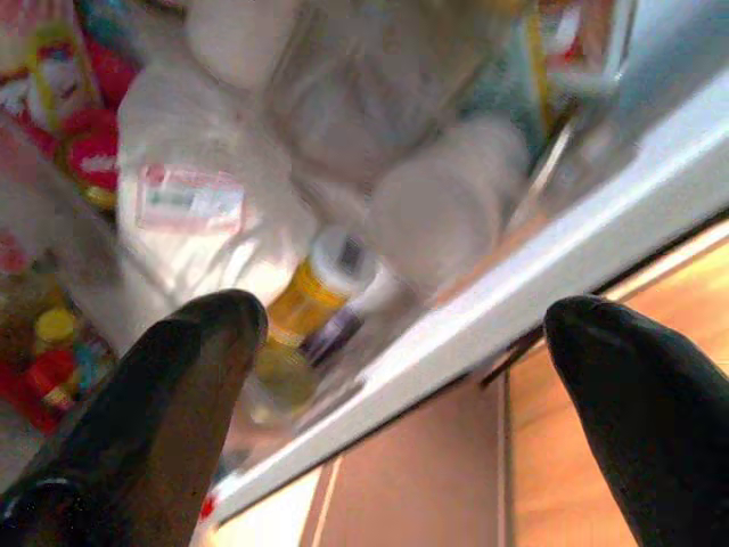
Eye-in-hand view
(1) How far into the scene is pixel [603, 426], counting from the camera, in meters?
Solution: 0.084 m
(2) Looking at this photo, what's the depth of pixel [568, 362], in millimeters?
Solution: 93 mm
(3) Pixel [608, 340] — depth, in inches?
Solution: 3.2 in
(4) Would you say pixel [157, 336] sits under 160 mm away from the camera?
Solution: yes
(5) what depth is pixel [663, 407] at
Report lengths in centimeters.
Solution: 6.7 cm
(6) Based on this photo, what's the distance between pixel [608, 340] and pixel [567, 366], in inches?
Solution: 0.5 in
